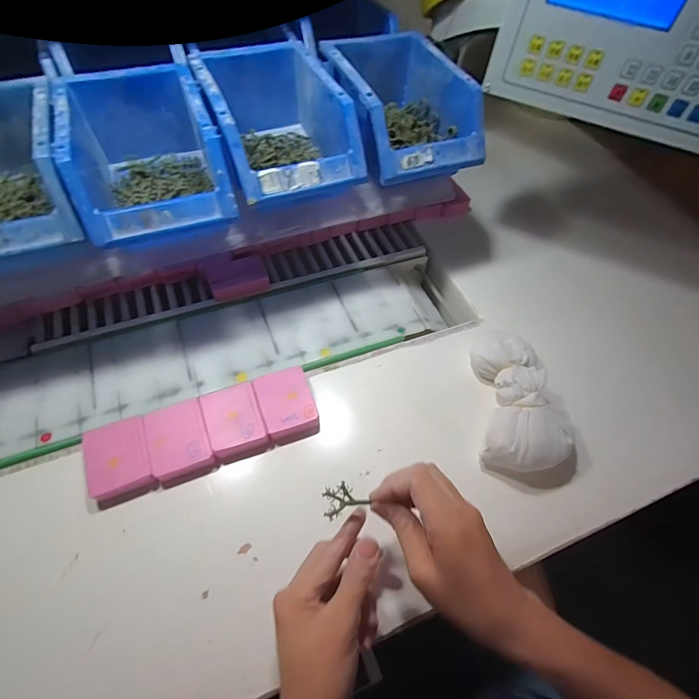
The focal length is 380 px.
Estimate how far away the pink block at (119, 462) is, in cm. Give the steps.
Edge pixels: (108, 424), (125, 500)
Real size ≈ 7.3 cm
Size in pixels = √((125 − 108)² + (500 − 424)²) = 78 px
Distance from the camera = focal length × real size ÷ size in pixels = 380 × 7.3 ÷ 78 = 35.6 cm
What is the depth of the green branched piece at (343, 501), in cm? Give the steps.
Edge pixels: (324, 517), (369, 498)
Real size ≈ 3.7 cm
Size in pixels = √((369 − 324)² + (517 − 498)²) = 49 px
Distance from the camera = focal length × real size ÷ size in pixels = 380 × 3.7 ÷ 49 = 28.7 cm
